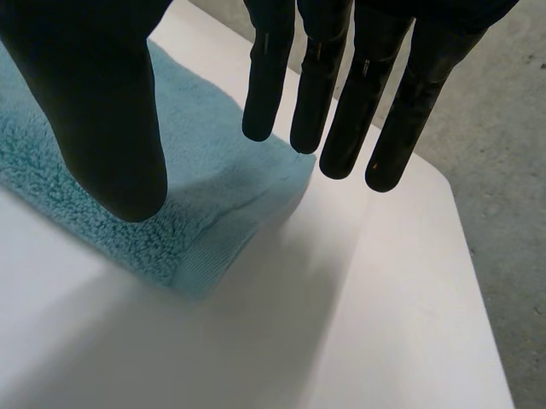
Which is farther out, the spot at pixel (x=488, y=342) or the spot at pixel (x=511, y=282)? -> The spot at pixel (x=511, y=282)
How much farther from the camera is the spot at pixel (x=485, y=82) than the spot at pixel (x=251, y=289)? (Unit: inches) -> 14 inches
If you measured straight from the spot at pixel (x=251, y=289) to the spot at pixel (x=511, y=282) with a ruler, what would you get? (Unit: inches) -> 27 inches
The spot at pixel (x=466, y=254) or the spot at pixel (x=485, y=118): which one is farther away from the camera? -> The spot at pixel (x=485, y=118)
